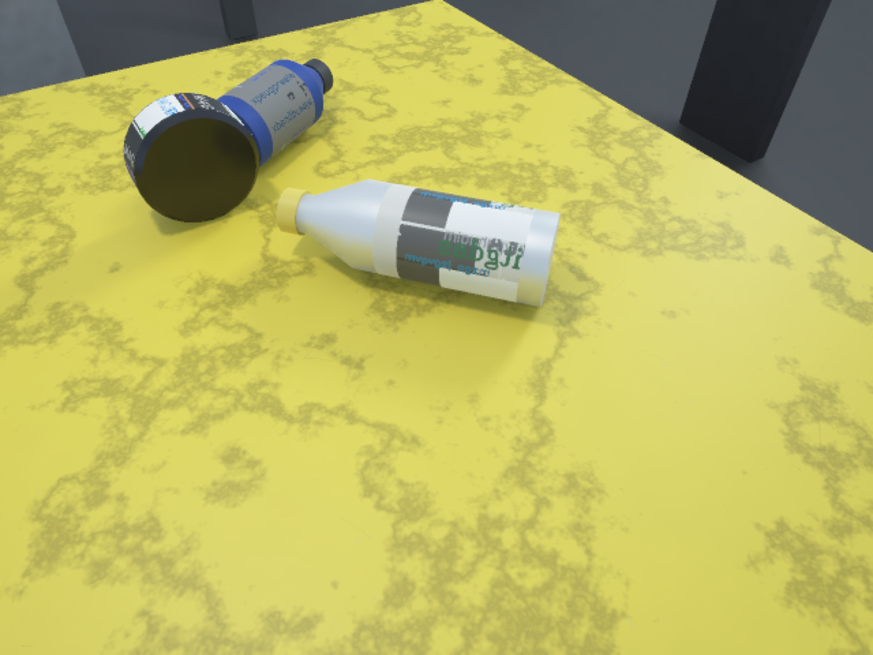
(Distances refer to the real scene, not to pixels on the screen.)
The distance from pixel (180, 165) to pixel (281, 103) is 110 mm.
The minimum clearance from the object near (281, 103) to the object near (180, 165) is 7 mm.
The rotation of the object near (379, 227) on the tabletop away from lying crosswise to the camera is 16°.
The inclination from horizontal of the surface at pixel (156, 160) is 90°.
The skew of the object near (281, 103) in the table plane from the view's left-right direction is 64°.
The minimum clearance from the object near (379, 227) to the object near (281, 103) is 73 mm.
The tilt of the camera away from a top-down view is 44°.
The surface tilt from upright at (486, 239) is 50°.
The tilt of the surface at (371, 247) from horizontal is 77°.
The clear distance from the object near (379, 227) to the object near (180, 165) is 45 mm.
